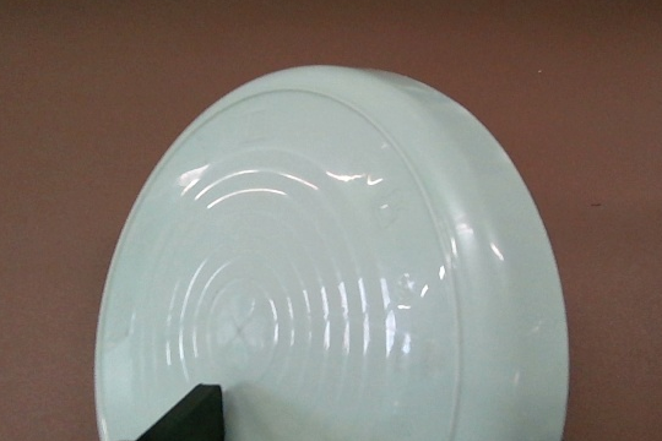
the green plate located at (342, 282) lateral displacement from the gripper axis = 0.003 m left.
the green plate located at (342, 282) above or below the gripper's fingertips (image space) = Above.
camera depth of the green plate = 0.124 m.
